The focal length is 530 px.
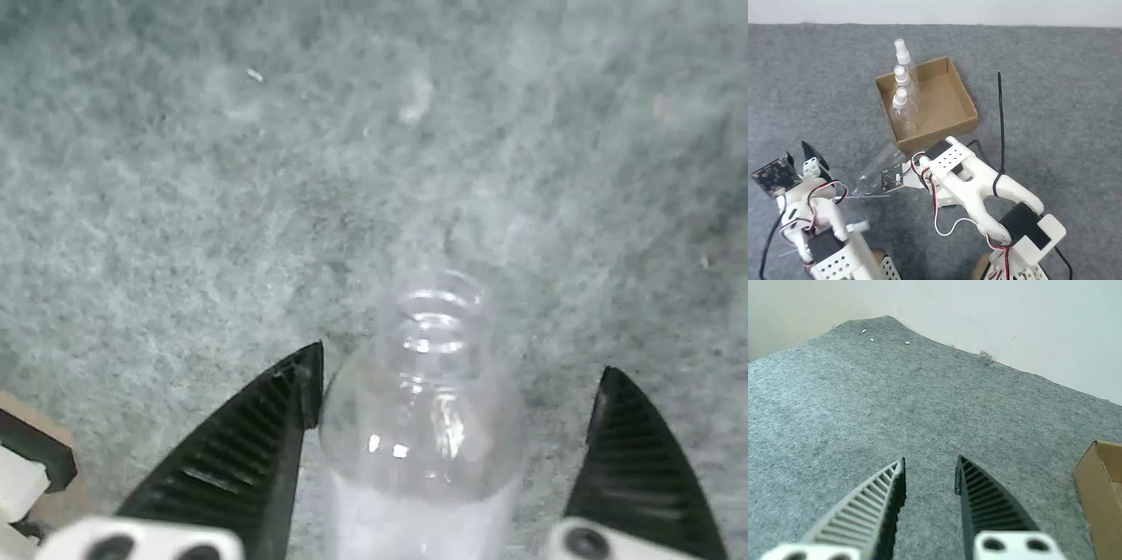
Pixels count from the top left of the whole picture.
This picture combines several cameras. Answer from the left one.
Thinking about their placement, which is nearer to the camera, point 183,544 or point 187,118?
point 183,544

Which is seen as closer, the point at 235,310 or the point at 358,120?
the point at 358,120

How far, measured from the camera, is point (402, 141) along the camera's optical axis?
0.337 ft

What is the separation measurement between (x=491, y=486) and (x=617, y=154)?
93mm

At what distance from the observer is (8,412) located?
164mm

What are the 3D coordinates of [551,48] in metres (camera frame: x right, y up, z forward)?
(0.029, 0.040, 0.092)

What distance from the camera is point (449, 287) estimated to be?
11.8 centimetres

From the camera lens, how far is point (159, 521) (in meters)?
0.08

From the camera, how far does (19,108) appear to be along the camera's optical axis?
0.365 feet

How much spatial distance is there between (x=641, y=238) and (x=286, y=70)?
0.256 feet

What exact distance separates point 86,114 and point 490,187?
8.4 cm

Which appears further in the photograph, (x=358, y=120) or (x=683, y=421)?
(x=683, y=421)

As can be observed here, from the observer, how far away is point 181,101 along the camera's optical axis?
10.5cm

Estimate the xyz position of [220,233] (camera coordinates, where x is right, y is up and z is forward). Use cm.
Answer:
(-3.7, 1.1, 11.9)

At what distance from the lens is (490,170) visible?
0.340ft

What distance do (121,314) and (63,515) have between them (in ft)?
0.34

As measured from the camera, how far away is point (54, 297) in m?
0.14
